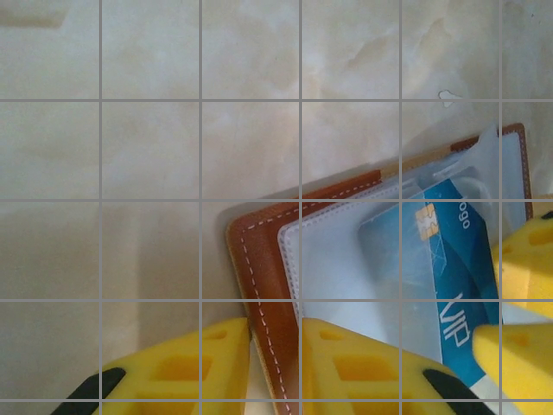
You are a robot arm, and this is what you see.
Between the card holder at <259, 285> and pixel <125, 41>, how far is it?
6.7 cm
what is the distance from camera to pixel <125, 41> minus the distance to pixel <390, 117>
-4.7 cm
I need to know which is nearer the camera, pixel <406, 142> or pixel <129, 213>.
Pixel <129, 213>
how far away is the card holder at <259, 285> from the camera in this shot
9.1 cm
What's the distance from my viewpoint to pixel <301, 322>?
8.7 cm
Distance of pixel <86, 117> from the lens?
7.2 cm
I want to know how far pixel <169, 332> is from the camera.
8.4 cm
